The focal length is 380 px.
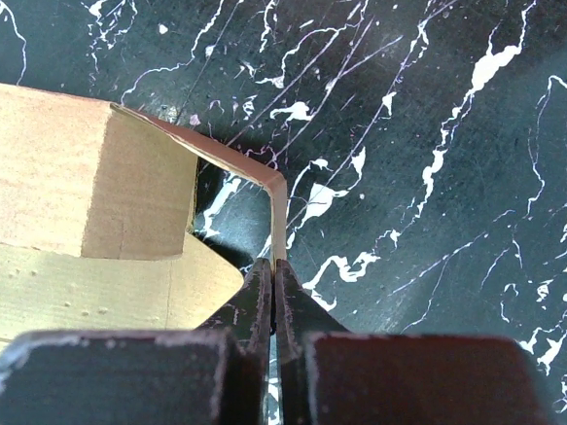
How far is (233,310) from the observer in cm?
9.3

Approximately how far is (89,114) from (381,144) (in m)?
0.141

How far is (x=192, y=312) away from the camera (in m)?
0.218

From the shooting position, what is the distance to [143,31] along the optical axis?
200mm

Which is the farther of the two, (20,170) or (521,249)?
(521,249)

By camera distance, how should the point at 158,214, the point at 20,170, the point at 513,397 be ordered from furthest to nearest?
the point at 158,214 → the point at 20,170 → the point at 513,397

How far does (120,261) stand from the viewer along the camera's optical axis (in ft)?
0.704

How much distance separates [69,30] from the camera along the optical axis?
0.660 ft

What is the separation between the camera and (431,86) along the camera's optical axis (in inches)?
7.73

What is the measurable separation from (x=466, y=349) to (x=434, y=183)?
0.604ft

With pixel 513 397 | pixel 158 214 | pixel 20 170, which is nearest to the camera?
pixel 513 397

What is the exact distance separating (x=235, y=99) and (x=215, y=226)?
0.069m

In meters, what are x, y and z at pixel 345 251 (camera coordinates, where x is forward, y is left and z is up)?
(0.212, -0.035, -0.022)

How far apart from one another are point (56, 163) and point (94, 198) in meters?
0.016

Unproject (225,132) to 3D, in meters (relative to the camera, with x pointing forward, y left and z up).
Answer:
(0.205, 0.031, 0.043)

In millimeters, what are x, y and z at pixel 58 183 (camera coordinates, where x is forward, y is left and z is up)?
(120, 72, 9)

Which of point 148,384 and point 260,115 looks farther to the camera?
point 260,115

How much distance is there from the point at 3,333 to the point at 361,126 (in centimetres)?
24.0

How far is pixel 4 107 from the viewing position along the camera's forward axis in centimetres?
11.8

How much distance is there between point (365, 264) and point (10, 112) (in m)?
0.172

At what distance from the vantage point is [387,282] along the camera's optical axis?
0.699 feet

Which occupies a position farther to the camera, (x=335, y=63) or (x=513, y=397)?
(x=335, y=63)

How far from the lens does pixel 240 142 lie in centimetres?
20.6
